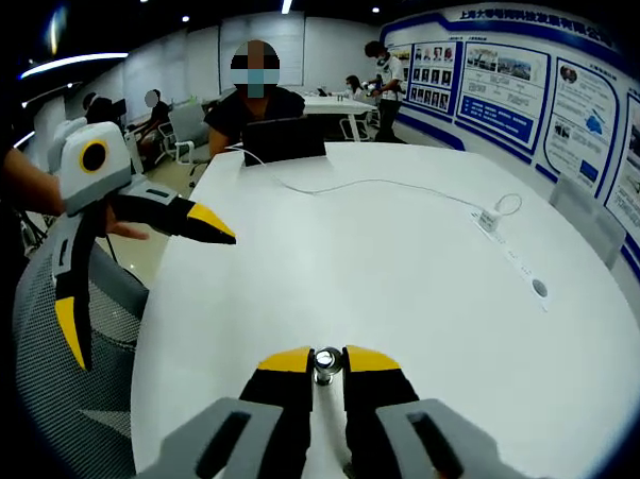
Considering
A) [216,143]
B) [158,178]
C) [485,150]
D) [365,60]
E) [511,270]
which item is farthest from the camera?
[365,60]

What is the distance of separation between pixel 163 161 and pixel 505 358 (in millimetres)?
4439

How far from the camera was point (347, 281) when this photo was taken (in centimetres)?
26.6

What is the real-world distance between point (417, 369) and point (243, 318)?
7.41 inches

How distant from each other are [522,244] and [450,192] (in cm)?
21.6

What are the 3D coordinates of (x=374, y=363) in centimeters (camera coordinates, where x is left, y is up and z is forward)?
(-2.2, -5.2, 8.1)

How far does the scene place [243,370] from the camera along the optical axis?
17.9cm

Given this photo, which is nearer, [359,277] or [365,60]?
[359,277]

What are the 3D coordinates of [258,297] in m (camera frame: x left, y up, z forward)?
(0.071, -0.067, 0.246)

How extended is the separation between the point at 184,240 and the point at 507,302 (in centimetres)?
50.6

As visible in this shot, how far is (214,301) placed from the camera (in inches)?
9.38

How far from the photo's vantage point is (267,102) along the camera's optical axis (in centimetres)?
73.3

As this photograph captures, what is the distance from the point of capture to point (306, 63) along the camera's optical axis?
11.053 ft

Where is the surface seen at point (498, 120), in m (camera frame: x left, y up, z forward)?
(-1.793, 1.237, 1.490)

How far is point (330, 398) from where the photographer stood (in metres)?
0.16

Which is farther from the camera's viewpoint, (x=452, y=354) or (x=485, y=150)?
(x=485, y=150)

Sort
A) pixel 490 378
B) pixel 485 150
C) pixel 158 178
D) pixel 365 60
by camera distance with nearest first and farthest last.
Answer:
pixel 490 378, pixel 485 150, pixel 158 178, pixel 365 60

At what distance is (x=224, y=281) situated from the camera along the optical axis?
261 millimetres

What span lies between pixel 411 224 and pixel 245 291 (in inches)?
11.13

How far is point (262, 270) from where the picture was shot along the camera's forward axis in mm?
279

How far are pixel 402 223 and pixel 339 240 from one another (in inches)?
4.73

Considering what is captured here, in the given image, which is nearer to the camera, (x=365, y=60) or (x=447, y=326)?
(x=447, y=326)

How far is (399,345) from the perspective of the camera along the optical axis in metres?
0.20
